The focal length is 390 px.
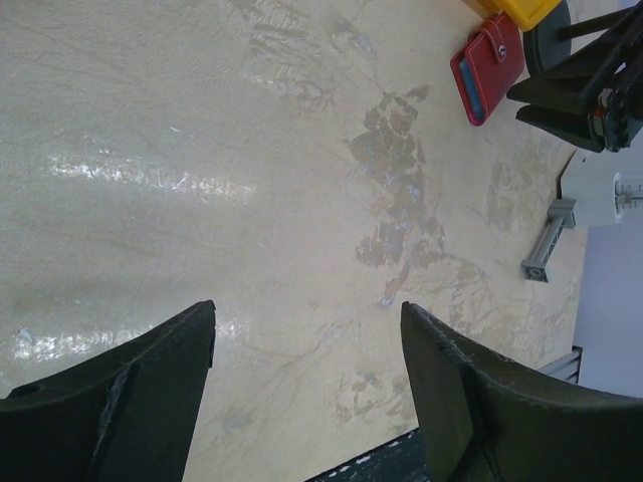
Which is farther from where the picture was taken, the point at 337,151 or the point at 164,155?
the point at 337,151

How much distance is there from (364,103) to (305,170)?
78mm

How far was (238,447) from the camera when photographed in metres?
0.263

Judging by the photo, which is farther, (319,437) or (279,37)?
(319,437)

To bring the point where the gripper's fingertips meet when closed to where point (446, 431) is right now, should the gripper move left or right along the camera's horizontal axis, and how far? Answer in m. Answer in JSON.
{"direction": "right", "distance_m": 0.037}

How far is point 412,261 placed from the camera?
368 mm

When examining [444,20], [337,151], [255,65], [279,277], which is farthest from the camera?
[444,20]

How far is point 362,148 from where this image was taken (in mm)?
308

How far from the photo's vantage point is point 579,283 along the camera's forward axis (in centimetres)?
71.2

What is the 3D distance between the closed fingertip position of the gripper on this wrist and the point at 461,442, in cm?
7.7

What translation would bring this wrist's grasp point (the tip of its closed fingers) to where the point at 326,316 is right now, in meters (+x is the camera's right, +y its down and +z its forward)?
(0.007, 0.032, 0.155)

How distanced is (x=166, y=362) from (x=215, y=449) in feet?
0.609

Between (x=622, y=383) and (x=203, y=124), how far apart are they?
0.827 m

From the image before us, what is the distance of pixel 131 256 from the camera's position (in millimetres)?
205

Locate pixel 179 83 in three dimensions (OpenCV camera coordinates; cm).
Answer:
(-8.1, -8.7, 21.2)

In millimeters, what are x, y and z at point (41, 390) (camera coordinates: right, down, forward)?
(-51, 26, 69)

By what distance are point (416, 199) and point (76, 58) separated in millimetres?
272

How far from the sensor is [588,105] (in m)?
0.321

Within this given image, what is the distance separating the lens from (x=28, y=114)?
0.171 m

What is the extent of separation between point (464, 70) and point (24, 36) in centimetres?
34.0

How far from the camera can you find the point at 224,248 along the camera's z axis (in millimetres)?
240

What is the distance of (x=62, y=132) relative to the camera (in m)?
0.180

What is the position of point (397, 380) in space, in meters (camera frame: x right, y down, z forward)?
(0.066, 0.130, 0.373)

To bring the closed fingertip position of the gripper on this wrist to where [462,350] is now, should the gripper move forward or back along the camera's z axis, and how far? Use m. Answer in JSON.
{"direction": "back", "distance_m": 0.053}

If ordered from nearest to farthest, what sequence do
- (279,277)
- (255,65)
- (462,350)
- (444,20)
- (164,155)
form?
(462,350) → (164,155) → (255,65) → (279,277) → (444,20)

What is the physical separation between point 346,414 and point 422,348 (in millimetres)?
245

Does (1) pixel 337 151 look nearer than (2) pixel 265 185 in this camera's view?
No
